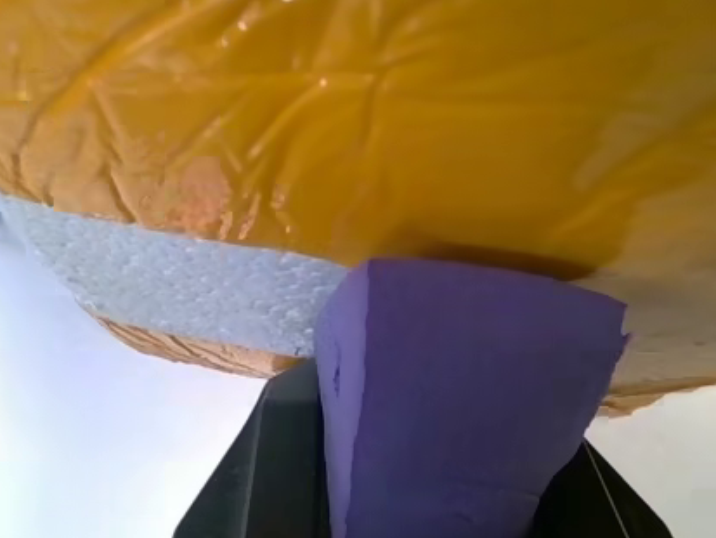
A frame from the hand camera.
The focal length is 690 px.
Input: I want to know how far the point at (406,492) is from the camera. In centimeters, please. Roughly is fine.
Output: 6 cm
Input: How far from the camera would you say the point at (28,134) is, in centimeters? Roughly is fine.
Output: 6 cm
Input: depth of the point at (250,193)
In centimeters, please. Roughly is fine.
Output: 6 cm
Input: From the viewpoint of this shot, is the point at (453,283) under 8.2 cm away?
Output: yes
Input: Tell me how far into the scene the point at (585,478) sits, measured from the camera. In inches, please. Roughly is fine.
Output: 3 in
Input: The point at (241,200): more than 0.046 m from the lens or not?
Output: yes
